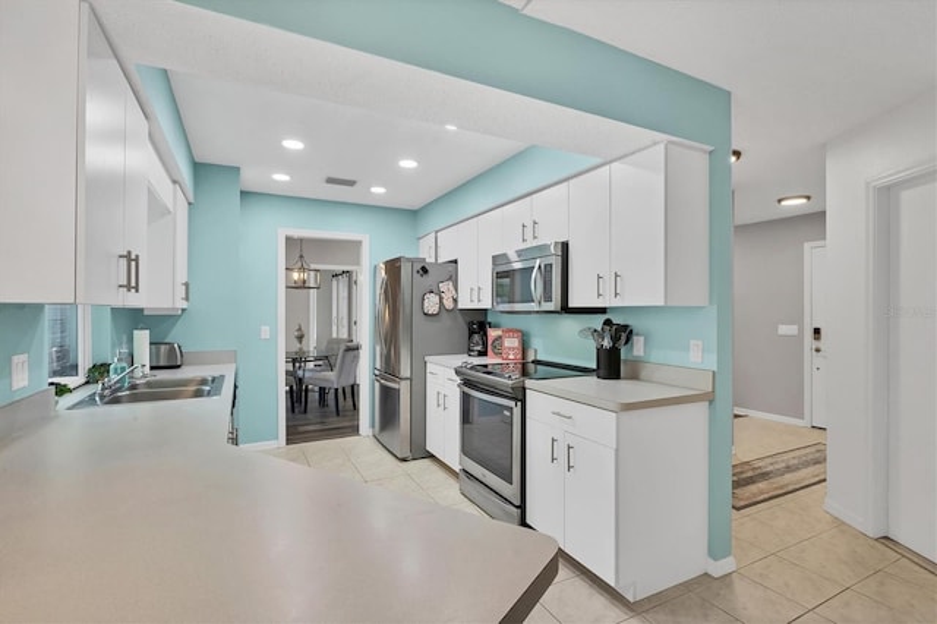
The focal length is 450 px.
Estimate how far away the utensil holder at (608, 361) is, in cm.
268.2
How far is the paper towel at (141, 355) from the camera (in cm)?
296.9
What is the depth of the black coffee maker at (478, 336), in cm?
418.8
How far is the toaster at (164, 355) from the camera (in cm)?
333.0
